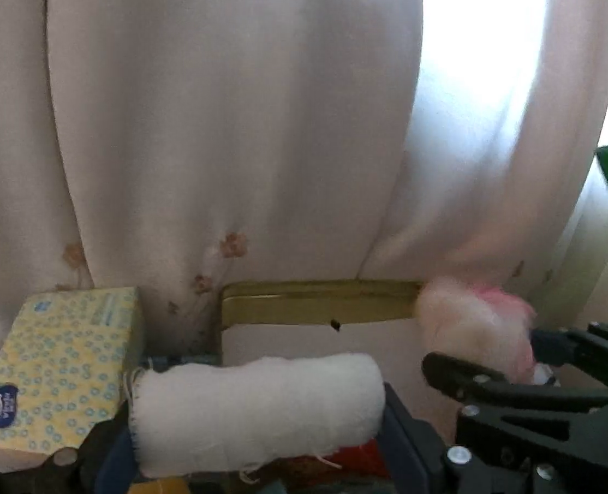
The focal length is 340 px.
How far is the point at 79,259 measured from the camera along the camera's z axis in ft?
0.60

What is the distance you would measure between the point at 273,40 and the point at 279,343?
0.20 meters

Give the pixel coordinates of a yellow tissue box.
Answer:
(59, 371)

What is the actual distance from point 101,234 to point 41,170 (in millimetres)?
57

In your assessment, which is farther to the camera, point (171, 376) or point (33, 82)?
point (33, 82)

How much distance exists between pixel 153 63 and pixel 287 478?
0.21m

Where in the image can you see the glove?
[474, 323]

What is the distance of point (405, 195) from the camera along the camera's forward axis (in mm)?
210

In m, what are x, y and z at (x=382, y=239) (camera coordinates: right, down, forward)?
(0.055, -0.006, 0.232)

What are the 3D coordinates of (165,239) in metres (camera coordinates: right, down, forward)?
(-0.083, -0.006, 0.191)

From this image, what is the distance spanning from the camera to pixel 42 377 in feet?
0.42

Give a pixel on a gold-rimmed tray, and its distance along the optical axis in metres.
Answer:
(316, 303), 0.258 metres

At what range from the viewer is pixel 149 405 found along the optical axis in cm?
8.0

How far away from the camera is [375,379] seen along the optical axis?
97 mm

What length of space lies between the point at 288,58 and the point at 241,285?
5.90 inches

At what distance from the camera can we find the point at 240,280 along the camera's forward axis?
0.23m

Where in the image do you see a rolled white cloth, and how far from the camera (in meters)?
[256,411], 0.085 meters

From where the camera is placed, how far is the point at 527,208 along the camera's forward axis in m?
0.22

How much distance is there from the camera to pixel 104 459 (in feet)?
0.19

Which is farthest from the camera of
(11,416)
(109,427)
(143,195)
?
(143,195)

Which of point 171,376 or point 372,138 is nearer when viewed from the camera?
point 171,376

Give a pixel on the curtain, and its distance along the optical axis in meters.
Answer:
[217, 119], 0.158 meters
